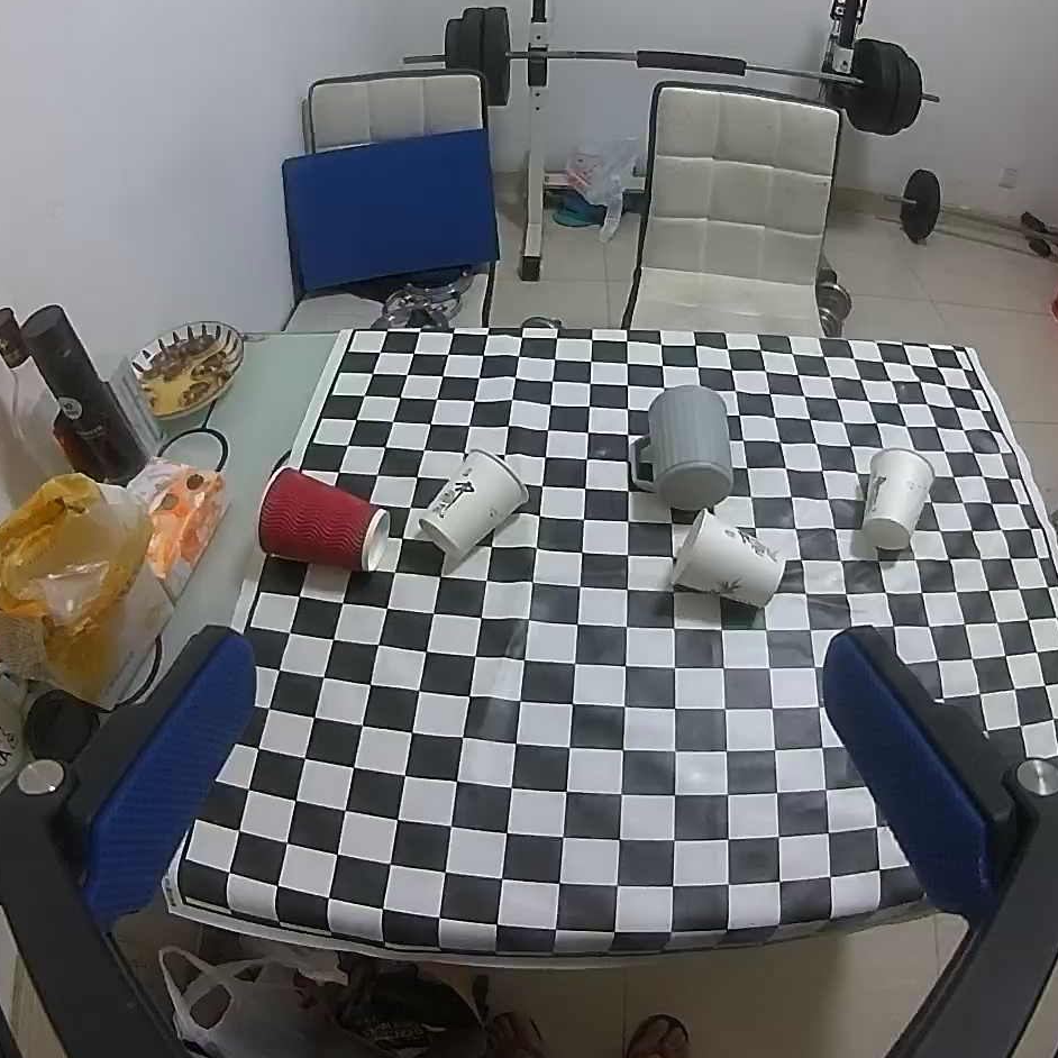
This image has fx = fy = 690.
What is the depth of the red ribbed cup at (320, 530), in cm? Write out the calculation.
Actual size ≈ 7.4 cm
Endpoints: (313, 562), (332, 485)
Size in pixels = √((332 − 313)² + (562 − 485)²) = 79 px
Depth = focal length × actual size / size in pixels = 690 × 7.4 / 79 = 64.6 cm
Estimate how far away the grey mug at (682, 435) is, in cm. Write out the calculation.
Actual size ≈ 12.6 cm
Endpoints: (682, 386), (682, 510)
Size in pixels = 510 − 386 = 124 px
Depth = focal length × actual size / size in pixels = 690 × 12.6 / 124 = 70.1 cm
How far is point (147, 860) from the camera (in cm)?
7.4
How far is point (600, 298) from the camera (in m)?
2.145
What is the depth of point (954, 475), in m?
0.721
